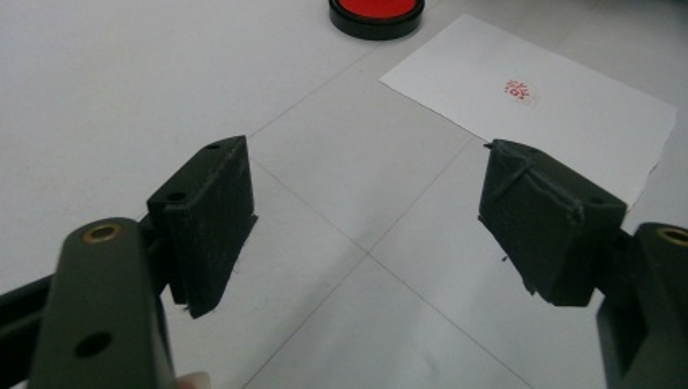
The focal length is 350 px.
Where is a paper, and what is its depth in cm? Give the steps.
Pixel: (536, 104)
Opposite edges: (417, 48), (659, 159)
Size in the image = sqrt((659 - 417)^2 + (159 - 48)^2) = 266 px
Physical size ≈ 15.5 cm
Distance from the camera = focal length * physical size / size in the image = 350 * 15.5 / 266 = 20.4 cm
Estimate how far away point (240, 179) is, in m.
0.10
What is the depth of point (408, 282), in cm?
15.1
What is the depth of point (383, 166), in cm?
18.5
